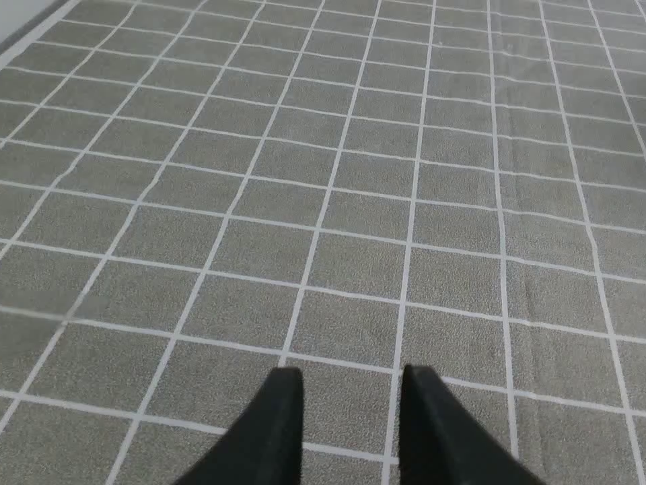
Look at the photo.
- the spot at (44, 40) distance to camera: 45.6 cm
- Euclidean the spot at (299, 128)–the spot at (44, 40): 21.6 cm
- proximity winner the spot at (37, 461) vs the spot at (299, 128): The spot at (37, 461)
